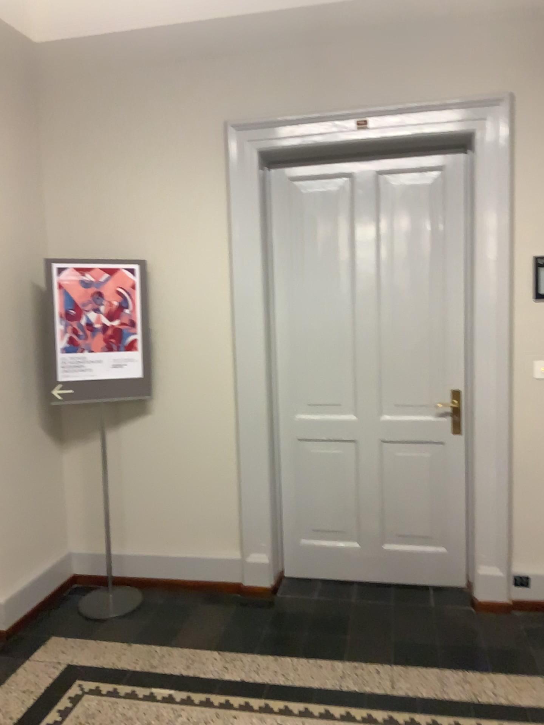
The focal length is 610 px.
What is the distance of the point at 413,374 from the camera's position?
127 inches

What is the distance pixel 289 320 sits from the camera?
3.32 m

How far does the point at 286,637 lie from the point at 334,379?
4.28ft

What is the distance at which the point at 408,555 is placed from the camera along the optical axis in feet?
10.8

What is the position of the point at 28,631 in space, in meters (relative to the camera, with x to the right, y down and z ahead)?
(-1.16, 1.33, 2.90)

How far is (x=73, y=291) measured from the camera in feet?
10.0

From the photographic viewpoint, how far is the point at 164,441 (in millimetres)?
3346

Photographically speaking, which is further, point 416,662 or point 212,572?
point 212,572

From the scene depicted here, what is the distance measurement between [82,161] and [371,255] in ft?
5.39

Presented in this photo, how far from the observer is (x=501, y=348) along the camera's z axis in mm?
2893

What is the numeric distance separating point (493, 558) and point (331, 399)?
3.76 ft

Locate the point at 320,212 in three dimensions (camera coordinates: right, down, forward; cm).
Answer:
(26, -76, 323)

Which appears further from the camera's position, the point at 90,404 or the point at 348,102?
the point at 90,404

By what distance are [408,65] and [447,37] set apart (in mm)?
218

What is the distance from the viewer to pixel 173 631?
9.50ft

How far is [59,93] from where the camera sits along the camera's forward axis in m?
3.29

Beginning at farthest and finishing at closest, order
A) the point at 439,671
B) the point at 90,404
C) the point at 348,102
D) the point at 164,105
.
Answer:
the point at 90,404 → the point at 164,105 → the point at 348,102 → the point at 439,671

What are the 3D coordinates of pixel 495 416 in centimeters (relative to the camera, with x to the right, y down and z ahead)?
(110, 30, 295)

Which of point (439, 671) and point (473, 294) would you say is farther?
point (473, 294)

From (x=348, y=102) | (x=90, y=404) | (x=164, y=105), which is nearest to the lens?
(x=348, y=102)

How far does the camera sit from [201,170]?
3164 mm

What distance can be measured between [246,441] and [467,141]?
184cm

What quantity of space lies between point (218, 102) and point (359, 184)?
845 millimetres
